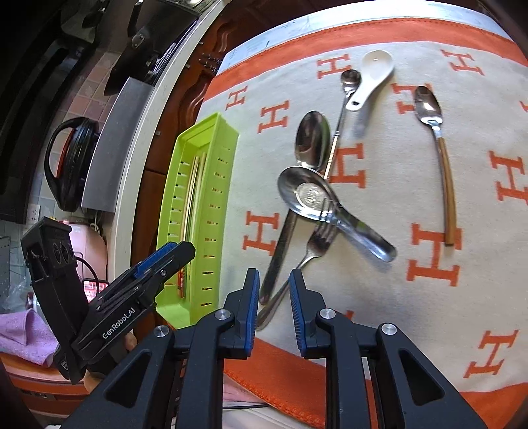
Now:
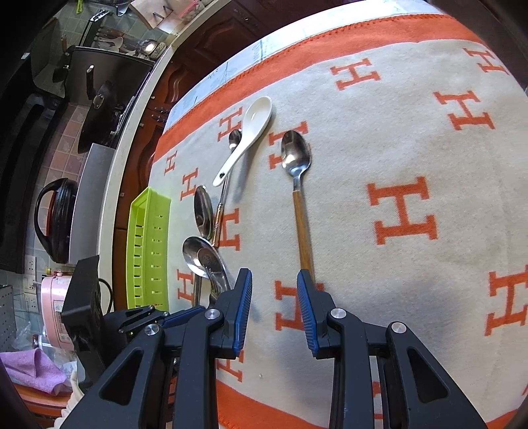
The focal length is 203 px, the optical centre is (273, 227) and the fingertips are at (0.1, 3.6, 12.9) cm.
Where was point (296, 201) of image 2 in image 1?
[442, 146]
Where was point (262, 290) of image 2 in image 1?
[395, 233]
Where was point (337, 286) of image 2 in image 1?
[470, 232]
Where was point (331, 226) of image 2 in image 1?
[466, 177]
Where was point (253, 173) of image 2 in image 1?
[379, 113]
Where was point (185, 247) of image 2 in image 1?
[282, 179]
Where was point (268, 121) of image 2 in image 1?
[391, 71]
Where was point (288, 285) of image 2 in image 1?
[427, 229]
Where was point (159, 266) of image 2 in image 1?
[218, 207]
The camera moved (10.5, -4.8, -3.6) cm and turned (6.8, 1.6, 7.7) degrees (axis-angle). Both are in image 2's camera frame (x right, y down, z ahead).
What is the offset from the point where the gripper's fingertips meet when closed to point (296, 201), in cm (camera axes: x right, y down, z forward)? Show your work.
Same point in image 1: (442, 146)
Lens distortion: too large to triangulate
Estimated depth ≈ 16.3 cm
Right of the camera = (x − centre x) × depth ÷ focal length = (296 − 273) × 16.3 ÷ 203 = 1.8 cm
Down from the camera = (y − centre y) × depth ÷ focal length = (201 − 227) × 16.3 ÷ 203 = -2.1 cm
Offset = (right, down, depth) − fingertips = (1.8, -2.1, 16.3) − (0.1, 3.6, 12.9) = (1.7, -5.7, 3.4) cm
Between the fingers? no
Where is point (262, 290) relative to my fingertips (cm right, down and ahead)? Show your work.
Same point in image 1: (395, 233)
Lens distortion: too large to triangulate
Estimated depth ≈ 17.9 cm
Right of the camera ≈ -1.0 cm
Down from the camera ≈ 5.8 cm
Offset = (right, down, depth) − fingertips = (-1.0, 5.8, 17.9) − (0.1, 3.6, 12.9) = (-1.1, 2.2, 5.0) cm
Between the fingers? no
